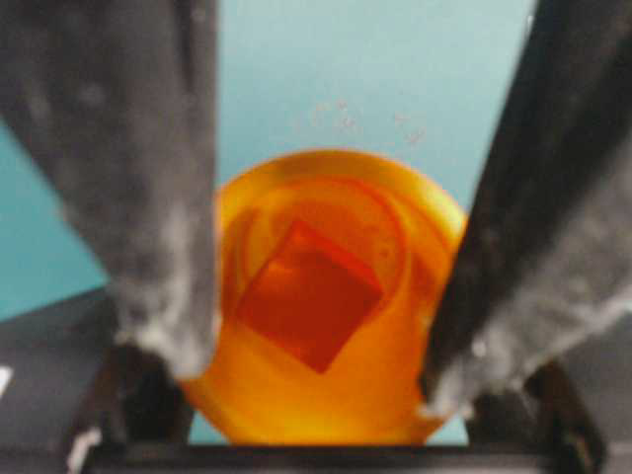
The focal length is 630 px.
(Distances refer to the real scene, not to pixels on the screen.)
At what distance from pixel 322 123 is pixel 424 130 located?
4.3cm

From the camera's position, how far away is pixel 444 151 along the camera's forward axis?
0.861ft

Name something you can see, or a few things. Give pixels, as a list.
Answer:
- small orange block (310, 296)

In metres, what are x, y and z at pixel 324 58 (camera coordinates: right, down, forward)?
(0.008, -0.073, 0.262)

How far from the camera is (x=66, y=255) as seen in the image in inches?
10.00

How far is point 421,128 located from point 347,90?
3.5 centimetres

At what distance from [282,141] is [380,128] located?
0.135ft

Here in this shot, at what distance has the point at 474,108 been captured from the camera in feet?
0.86

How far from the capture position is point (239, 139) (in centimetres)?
26.0

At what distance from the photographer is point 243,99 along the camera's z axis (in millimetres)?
260

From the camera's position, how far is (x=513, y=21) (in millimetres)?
266

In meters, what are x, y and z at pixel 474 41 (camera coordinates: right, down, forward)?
(0.072, -0.081, 0.265)

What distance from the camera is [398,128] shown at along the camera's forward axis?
26.2cm

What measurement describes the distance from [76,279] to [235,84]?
103 mm

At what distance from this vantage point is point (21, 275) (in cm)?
25.3
